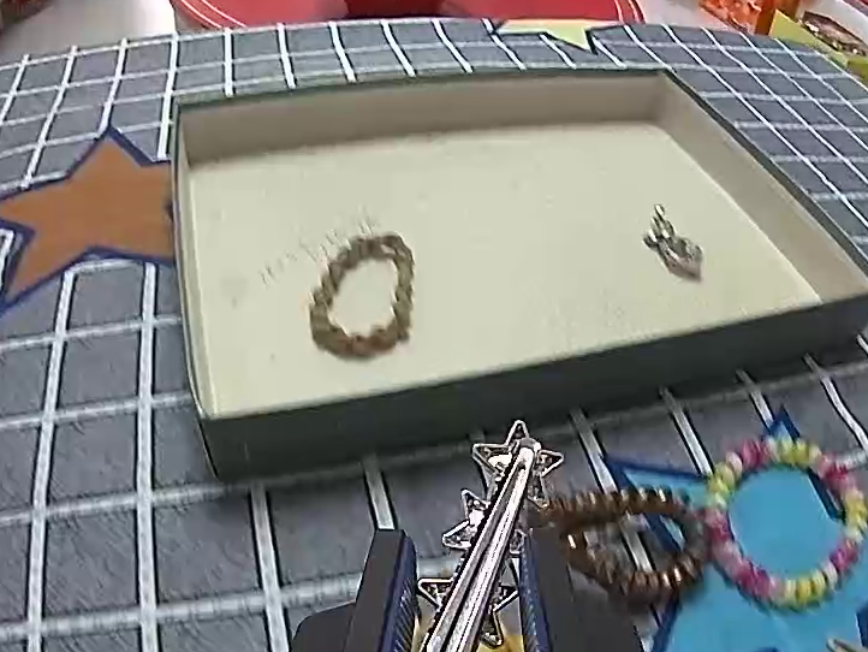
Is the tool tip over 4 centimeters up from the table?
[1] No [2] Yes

2

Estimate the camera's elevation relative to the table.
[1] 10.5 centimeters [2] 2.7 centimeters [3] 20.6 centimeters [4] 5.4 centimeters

3

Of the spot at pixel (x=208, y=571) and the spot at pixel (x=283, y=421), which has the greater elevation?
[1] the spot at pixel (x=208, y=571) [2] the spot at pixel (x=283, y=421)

2

